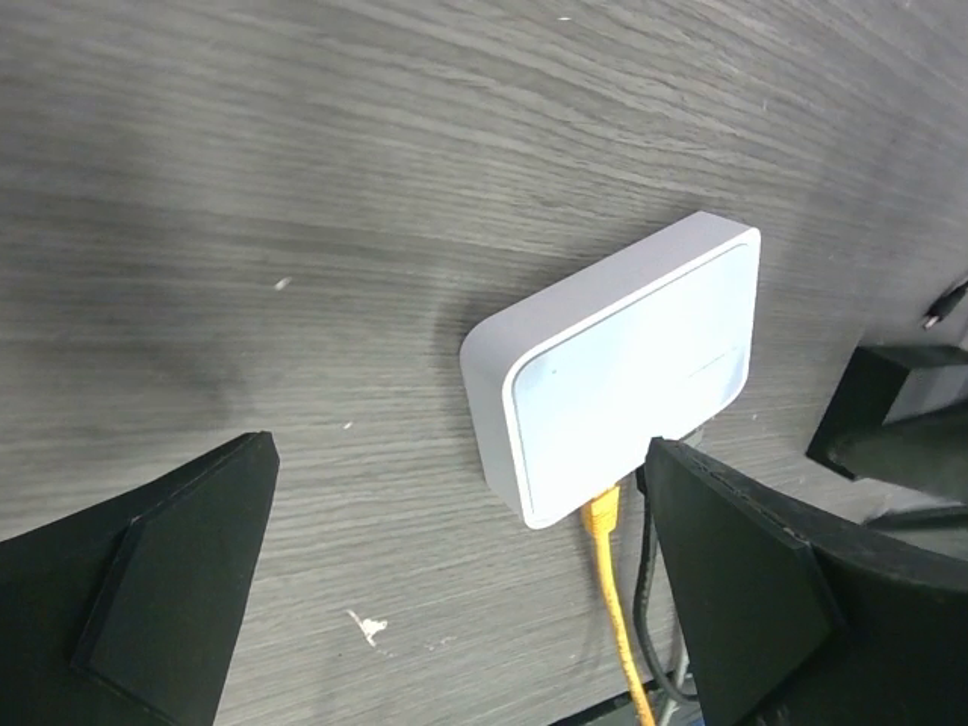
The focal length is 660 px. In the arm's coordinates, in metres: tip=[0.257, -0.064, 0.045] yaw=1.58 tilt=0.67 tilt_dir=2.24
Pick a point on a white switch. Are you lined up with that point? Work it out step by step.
White switch: pixel (631, 363)
Where the gripper would land if lowered straight down: (384, 378)
Error right in the picture ≈ 0.071 m
Error up in the picture ≈ -0.006 m (measured in the arm's xy plane; from this camera angle, the point appears above the landing spot)
Picture right, in the arm's axes = (cos(yaw), sin(yaw)) = (cos(1.58), sin(1.58)) = (-0.009, 1.000)
Picture up, in the arm's axes = (-sin(yaw), cos(yaw)) = (-1.000, -0.009)
Move = error right × picture right + error up × picture up = 0.071 × (-0.009, 1.000) + (-0.006) × (-1.000, -0.009) = (0.005, 0.071) m
Target = tip + move = (0.257, -0.064) + (0.005, 0.071) = (0.262, 0.007) m
Length of the move = √(0.005² + 0.071²) = 0.071 m
Lined up (within 0.02 m)? 0.071 ≥ 0.02, so no
